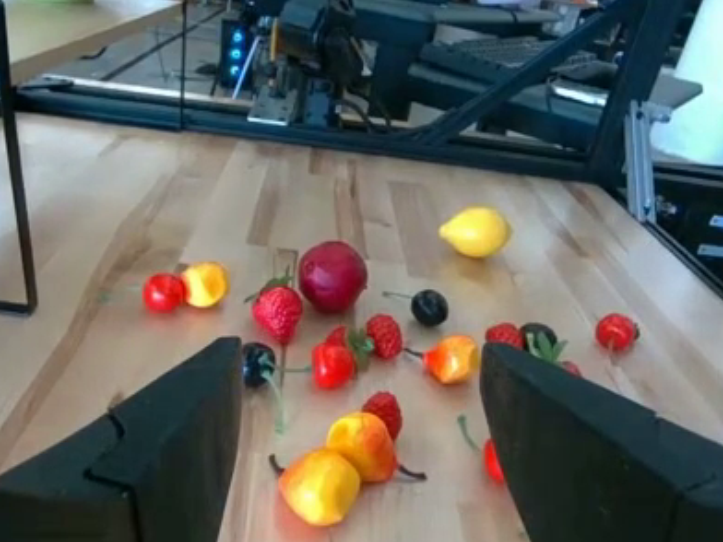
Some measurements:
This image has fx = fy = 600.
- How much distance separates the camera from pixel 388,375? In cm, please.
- Looks like 37.3 centimetres.
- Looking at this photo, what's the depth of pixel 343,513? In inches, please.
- It's roughly 10.5 inches from the lens.
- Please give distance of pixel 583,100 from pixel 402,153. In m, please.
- I get 0.291 metres.
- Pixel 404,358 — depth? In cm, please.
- Roughly 39.1 centimetres from the viewpoint.
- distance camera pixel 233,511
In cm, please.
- I'd say 26.8 centimetres.
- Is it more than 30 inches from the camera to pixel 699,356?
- no
